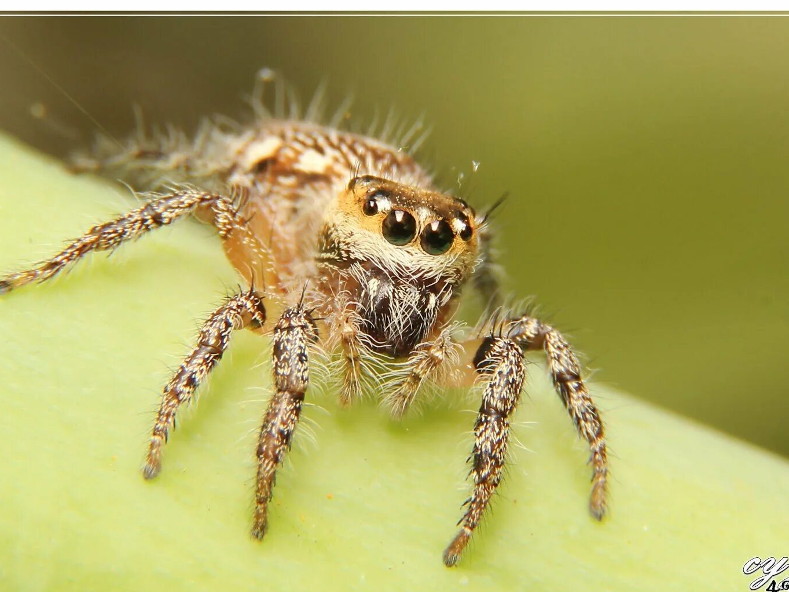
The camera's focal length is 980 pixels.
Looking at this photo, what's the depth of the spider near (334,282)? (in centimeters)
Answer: 2.6 cm.
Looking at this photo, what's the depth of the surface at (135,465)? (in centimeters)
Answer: 2.0 cm.
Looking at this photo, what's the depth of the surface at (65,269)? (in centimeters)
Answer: 2.3 cm.
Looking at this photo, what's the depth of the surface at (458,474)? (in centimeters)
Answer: 2.2 cm.
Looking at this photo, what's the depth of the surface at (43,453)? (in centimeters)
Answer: 1.9 cm.
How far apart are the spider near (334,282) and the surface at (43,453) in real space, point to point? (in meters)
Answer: 0.009 m.
